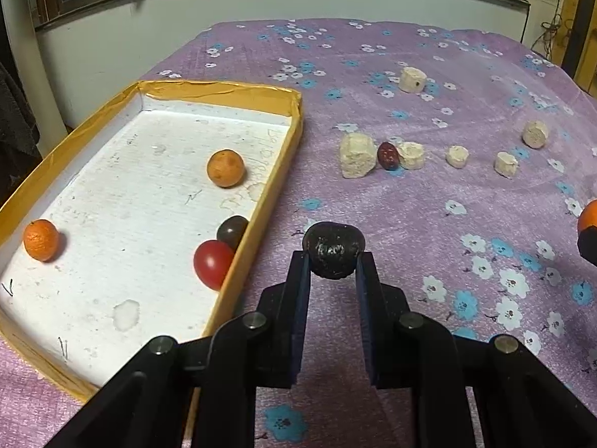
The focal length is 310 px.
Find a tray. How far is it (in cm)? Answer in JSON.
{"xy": [126, 190], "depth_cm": 23.6}
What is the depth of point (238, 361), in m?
0.06
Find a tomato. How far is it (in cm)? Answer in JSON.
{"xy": [213, 258], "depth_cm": 16.9}
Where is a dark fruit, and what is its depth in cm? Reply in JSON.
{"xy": [334, 247], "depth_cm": 12.2}
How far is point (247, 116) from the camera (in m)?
0.33
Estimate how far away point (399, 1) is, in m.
1.18
